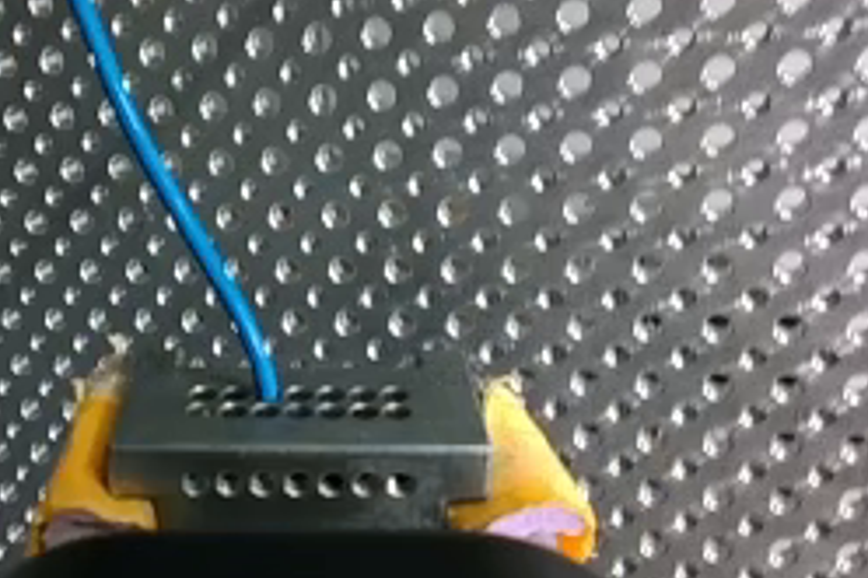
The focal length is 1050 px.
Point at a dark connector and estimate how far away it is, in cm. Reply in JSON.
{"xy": [299, 425], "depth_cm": 11.6}
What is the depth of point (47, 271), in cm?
41.1
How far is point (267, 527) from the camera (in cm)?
11.4
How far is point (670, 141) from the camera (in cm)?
31.6
